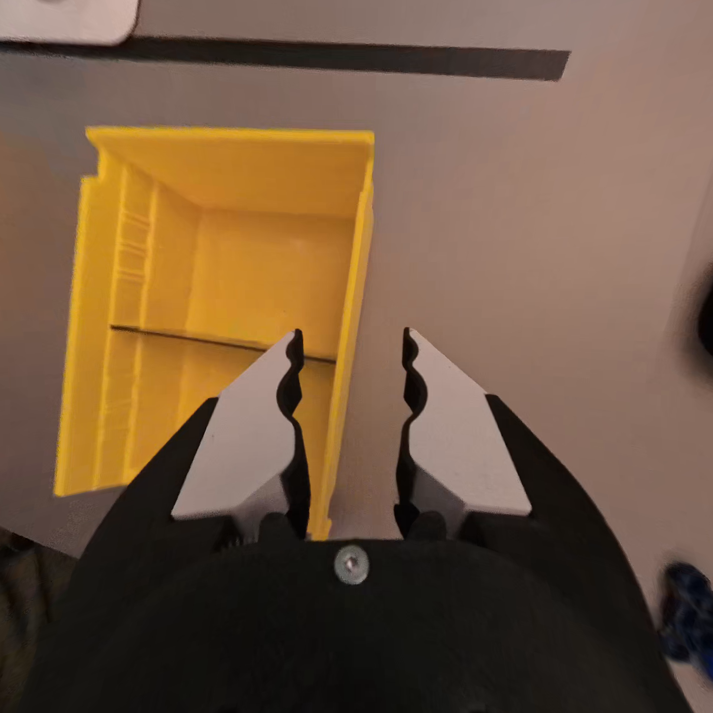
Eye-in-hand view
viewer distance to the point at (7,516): 0.379 m.
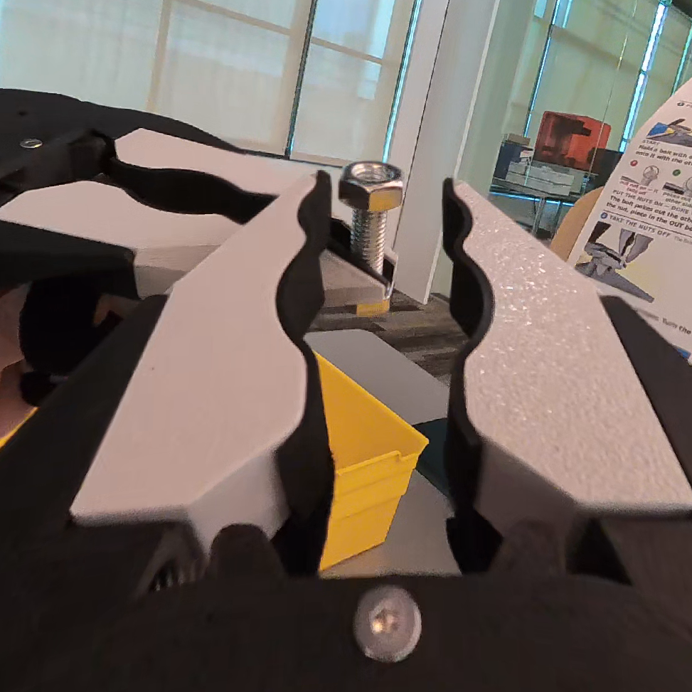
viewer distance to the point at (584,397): 0.076 m.
